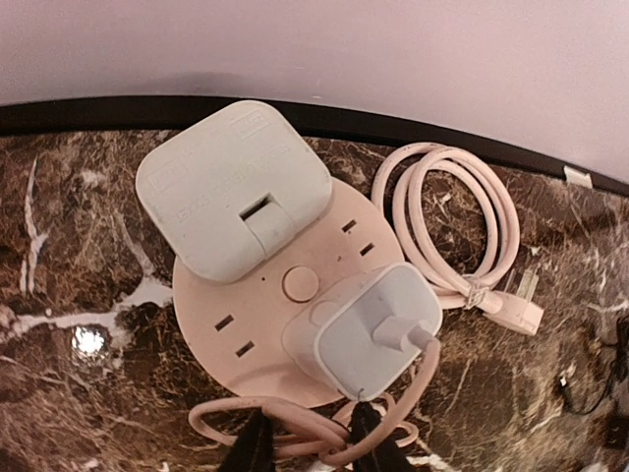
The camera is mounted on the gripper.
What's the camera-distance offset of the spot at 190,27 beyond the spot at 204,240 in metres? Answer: 0.024 metres
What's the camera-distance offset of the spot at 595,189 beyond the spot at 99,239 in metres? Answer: 0.154 metres
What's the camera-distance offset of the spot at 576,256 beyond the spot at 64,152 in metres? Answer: 0.090 metres
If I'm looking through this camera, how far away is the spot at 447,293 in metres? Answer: 0.172 metres
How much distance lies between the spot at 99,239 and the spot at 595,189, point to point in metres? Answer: 0.472 metres
